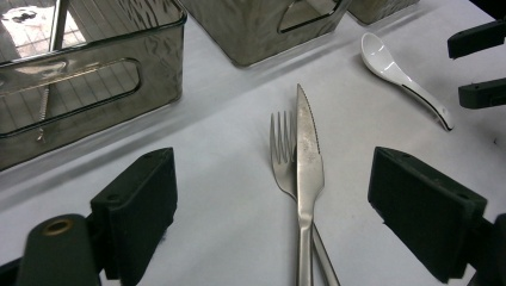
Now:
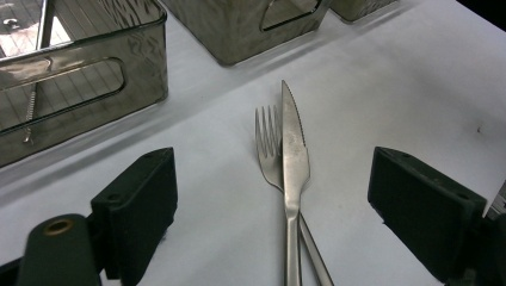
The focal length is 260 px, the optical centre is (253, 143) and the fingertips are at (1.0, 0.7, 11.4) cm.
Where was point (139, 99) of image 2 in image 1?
[152, 99]
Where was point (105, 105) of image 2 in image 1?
[118, 105]
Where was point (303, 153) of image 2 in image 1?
[318, 160]
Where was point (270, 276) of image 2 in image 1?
out of view
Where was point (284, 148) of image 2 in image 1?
[298, 155]
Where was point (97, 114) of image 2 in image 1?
[110, 114]
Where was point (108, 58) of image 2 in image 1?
[124, 60]
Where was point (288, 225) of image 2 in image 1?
[300, 235]
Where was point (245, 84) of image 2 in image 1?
[259, 86]
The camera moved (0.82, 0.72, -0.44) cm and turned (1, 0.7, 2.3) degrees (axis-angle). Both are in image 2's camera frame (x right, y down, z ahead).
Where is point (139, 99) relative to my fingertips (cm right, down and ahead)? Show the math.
Same point in image 1: (152, 99)
Lens distortion: small, but the parallax is too slight for a reliable depth
Depth ≈ 19.3 cm
Right of the camera = (x - centre x) * depth / focal length = (139 - 253) * 19.3 / 260 = -8.5 cm
Down from the camera = (y - centre y) * depth / focal length = (99 - 143) * 19.3 / 260 = -3.3 cm
Offset = (right, down, depth) - fingertips = (-8.5, -3.3, 19.3) - (1.0, 0.7, 11.4) = (-9.5, -4.0, 7.9) cm
If I closed now, would that point be between the fingertips? no
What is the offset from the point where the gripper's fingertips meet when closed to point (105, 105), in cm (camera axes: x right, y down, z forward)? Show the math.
Same point in image 1: (118, 105)
Lens distortion: small
Without the rotation = (118, 105) rotated by (-1, -0.7, -2.3) degrees = (113, 115)
Shift in y = 115 - 105 = 10 px
Pixels from centre = 115 - 143 = -28 px
Depth = (focal length * move down - pixels from centre * move ahead) / shift = (260 * 0.72 - (-28) * (-0.44)) / 10 = (187.2 - 12.32) / 10 = 174.88 / 10 = 17.5 cm
Right of the camera = (x - centre x) * depth / focal length = (105 - 253) * 17.5 / 260 = -10.0 cm
Down from the camera = (y - centre y) * depth / focal length = (105 - 143) * 17.5 / 260 = -2.6 cm
Offset = (right, down, depth) - fingertips = (-10.0, -2.6, 17.5) - (1.0, 0.7, 11.4) = (-11.0, -3.3, 6.1) cm
If I closed now, would that point be between the fingertips? no
